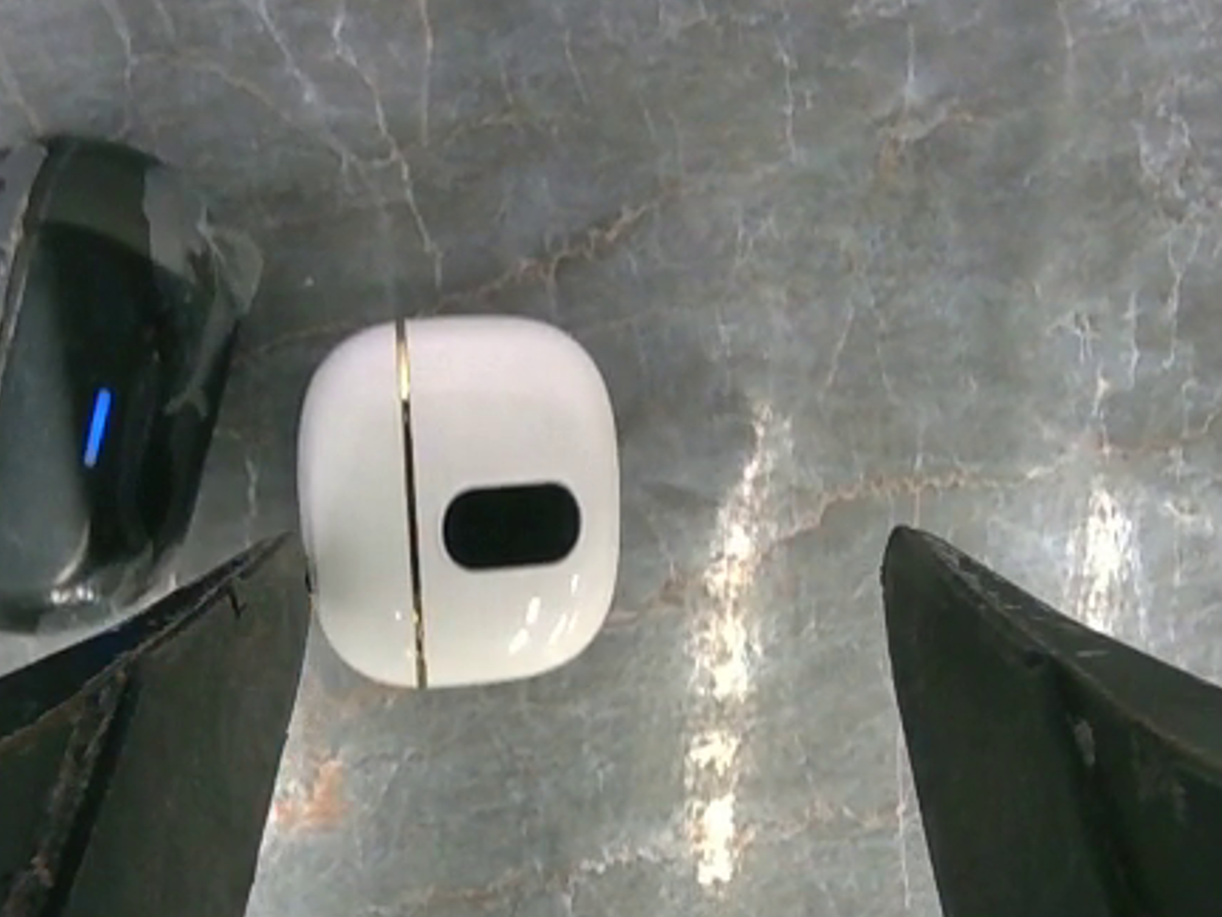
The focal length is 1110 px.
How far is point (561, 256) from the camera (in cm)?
16.8
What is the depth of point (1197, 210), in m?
0.185
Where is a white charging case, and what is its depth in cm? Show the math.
Location: (456, 451)
Opposite edges: (458, 318), (458, 683)
Span in the image = 683 - 318 = 365 px
True span ≈ 5.2 cm
Depth = focal length · true span / span in the image = 1110 · 5.2 / 365 = 15.8 cm
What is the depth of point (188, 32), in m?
0.151
